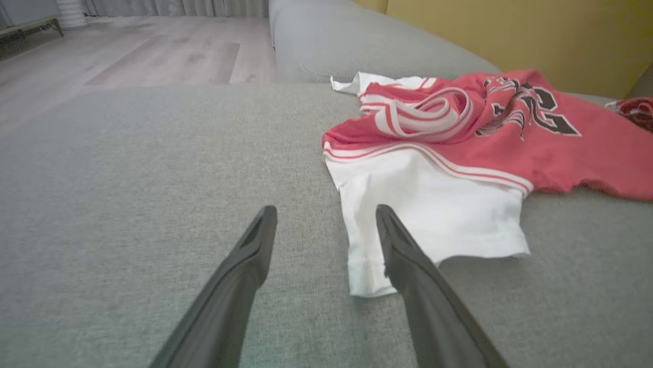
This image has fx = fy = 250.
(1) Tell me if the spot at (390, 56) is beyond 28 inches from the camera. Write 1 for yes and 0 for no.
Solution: 0
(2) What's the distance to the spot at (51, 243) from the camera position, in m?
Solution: 0.135 meters
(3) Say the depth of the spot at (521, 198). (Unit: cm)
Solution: 16.1 centimeters
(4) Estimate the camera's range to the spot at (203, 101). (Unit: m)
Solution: 0.280 meters
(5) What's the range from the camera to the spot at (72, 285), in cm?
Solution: 11.8 centimeters
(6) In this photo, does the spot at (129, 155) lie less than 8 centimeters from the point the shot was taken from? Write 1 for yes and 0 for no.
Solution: 0
